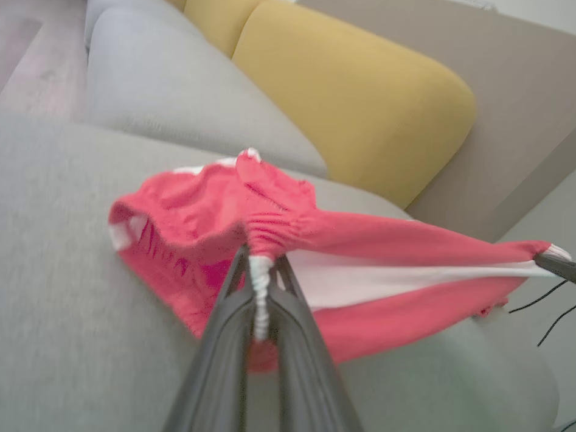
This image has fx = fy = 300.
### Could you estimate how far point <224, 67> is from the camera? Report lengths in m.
1.038

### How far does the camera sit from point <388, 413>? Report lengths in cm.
23.1

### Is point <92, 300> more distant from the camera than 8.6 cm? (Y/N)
Y

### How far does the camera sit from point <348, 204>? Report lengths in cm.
53.8

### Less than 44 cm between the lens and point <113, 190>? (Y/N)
Y

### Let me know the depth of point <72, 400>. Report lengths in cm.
13.0

